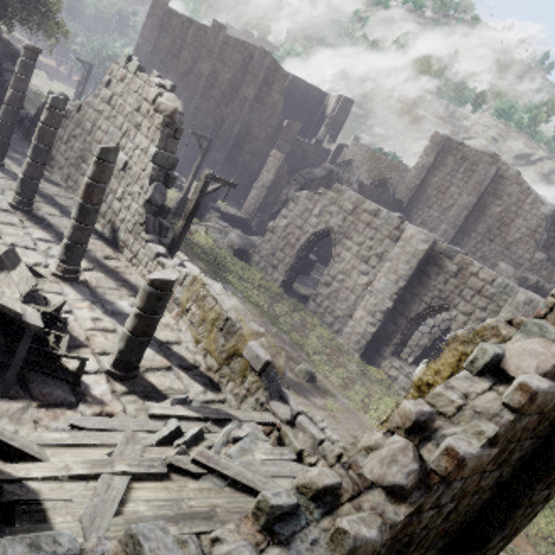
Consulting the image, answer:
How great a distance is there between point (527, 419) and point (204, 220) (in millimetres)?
27201

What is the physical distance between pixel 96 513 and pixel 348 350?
18193 mm

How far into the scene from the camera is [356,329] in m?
23.6

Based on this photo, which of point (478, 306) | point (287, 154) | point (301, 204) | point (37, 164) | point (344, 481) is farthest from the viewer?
point (287, 154)

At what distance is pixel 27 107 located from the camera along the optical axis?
129 ft

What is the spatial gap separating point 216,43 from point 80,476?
4361 centimetres

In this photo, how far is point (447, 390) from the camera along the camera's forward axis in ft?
19.9

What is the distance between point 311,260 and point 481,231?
55.0ft

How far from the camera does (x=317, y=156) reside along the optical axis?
50.1m

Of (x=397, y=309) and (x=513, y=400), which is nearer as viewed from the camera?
(x=513, y=400)

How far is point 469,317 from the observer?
2087 cm

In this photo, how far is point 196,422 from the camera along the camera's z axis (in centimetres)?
913

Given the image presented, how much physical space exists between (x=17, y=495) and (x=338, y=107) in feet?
169

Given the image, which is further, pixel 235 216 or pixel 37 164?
pixel 235 216

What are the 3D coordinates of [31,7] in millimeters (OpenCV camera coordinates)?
(-13435, -14649, 28445)

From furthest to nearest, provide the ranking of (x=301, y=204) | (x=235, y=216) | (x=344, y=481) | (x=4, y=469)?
(x=235, y=216) > (x=301, y=204) > (x=4, y=469) > (x=344, y=481)

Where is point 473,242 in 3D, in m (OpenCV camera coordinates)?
(14.43, -2.60, 41.99)

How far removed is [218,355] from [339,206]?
15.1 metres

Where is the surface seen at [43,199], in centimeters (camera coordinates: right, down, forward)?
(-724, -238, 1604)

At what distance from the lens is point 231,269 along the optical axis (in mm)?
26115

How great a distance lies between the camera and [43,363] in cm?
878

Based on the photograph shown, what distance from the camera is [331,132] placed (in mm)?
53737

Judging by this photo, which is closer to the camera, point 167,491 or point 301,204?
point 167,491
